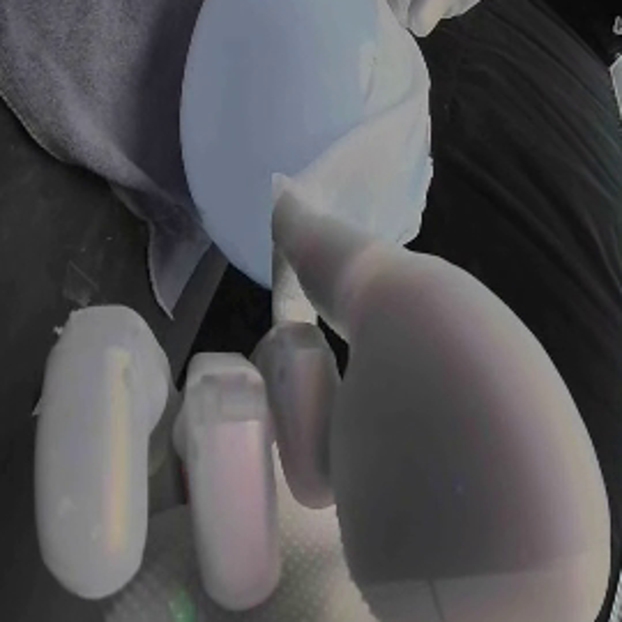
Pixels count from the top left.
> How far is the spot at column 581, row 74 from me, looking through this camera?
125.7cm
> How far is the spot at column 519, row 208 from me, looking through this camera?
95.6cm
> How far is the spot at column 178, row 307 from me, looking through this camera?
31.2cm
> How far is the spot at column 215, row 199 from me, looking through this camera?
16.8cm
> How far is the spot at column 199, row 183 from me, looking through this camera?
16.7cm
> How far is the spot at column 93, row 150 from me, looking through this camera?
12.6cm
